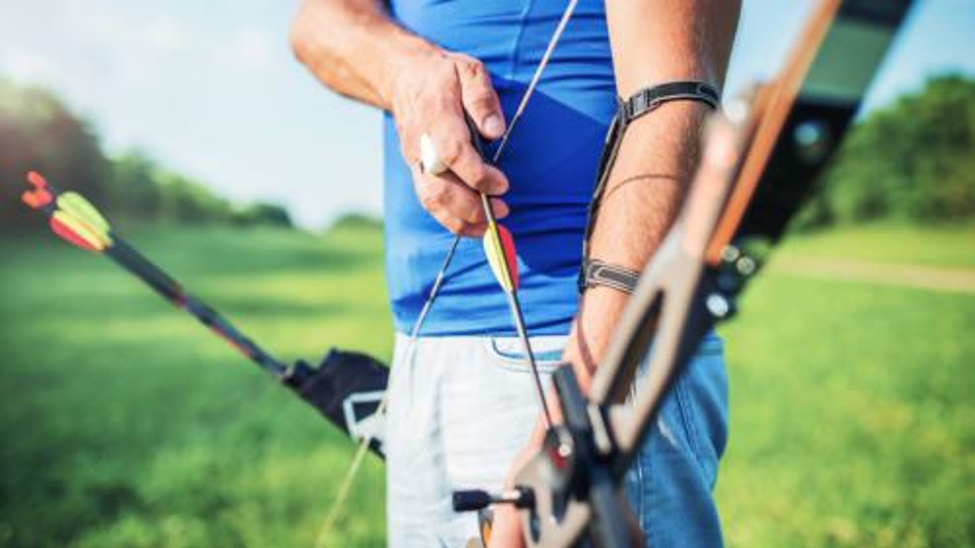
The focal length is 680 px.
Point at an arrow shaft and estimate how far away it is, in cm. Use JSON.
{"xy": [155, 275], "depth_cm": 74.3}
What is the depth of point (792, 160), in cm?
29.1
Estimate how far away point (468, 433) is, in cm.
52.3
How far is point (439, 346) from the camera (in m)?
0.553
